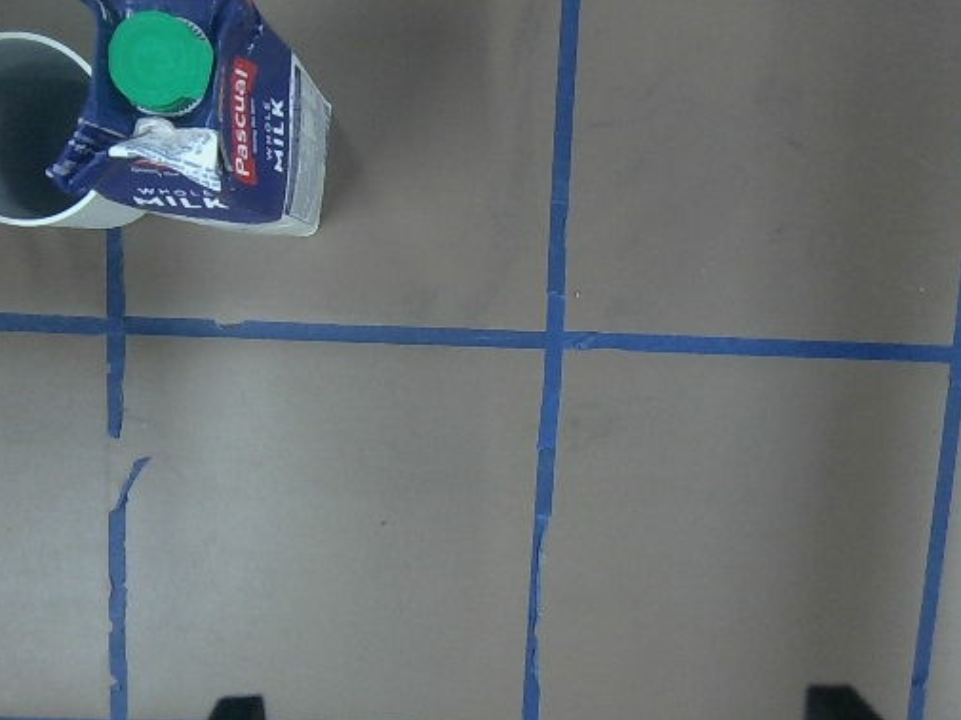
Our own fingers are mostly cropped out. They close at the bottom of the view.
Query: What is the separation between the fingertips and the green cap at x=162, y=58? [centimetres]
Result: About 23.8 centimetres straight-line.
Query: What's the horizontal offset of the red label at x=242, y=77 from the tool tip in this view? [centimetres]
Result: Probably 9.0 centimetres to the left.
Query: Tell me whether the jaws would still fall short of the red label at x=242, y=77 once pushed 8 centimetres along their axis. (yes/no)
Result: yes
